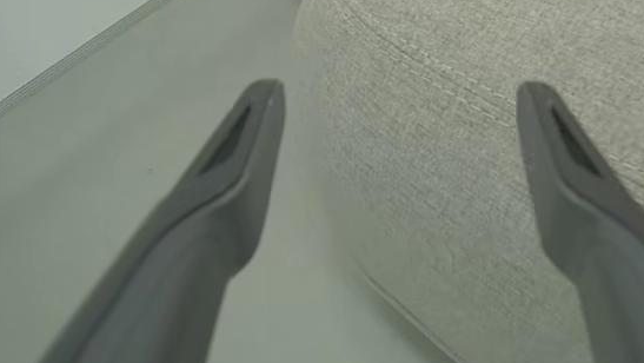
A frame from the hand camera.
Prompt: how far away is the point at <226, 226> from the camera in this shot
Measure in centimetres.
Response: 8.3 centimetres

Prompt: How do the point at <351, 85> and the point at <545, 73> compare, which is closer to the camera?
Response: the point at <545, 73>

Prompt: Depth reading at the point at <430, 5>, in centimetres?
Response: 22.5 centimetres

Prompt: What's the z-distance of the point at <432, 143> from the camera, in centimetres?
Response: 21.9 centimetres

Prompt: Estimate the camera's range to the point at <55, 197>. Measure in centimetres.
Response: 54.8 centimetres

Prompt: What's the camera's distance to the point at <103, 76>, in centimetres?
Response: 62.8 centimetres

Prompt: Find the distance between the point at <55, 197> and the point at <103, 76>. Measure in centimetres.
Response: 14.9 centimetres

